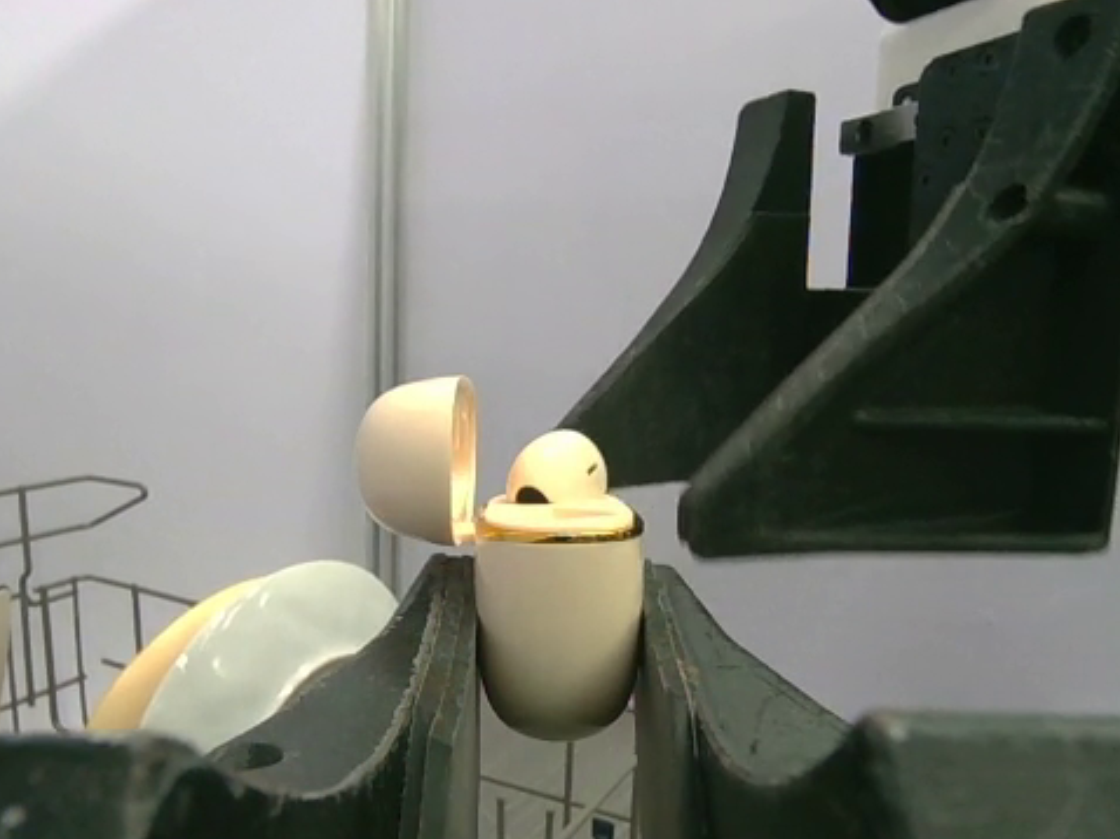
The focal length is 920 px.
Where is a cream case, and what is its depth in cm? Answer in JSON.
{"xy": [558, 561], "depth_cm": 11.0}
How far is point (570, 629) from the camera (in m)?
0.11
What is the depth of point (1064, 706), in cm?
75.3
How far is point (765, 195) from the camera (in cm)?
22.9
